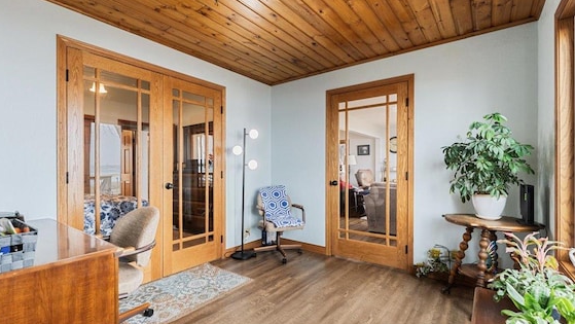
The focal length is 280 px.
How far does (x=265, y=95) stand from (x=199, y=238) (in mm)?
2330

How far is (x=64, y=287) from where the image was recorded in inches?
47.1

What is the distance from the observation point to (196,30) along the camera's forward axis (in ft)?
8.81

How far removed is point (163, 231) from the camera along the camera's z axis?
295 centimetres

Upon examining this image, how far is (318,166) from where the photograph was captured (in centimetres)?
388

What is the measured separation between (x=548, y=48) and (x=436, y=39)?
107 centimetres

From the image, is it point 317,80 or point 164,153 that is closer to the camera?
point 164,153

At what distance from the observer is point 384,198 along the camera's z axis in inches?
133

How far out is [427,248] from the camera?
3.02 metres

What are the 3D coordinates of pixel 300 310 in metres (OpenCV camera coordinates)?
(0.11, 1.24, 2.30)

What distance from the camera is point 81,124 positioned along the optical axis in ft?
7.75

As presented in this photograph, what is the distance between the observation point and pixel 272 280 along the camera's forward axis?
2.89 metres

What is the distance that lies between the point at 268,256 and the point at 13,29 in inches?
130

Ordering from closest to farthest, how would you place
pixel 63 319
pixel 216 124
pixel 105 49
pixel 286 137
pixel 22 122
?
1. pixel 63 319
2. pixel 22 122
3. pixel 105 49
4. pixel 216 124
5. pixel 286 137

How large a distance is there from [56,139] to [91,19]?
1096 millimetres

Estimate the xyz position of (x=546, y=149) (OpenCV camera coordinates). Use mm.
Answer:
(1950, -92, 2121)

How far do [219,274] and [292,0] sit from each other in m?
2.75

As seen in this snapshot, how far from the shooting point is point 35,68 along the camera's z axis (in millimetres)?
2112

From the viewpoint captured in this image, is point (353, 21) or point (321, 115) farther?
point (321, 115)

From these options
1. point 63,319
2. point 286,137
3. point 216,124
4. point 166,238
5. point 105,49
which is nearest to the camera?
point 63,319

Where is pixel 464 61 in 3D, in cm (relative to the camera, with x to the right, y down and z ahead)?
(180, -103, 288)

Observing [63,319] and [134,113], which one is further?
[134,113]

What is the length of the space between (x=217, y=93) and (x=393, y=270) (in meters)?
3.04
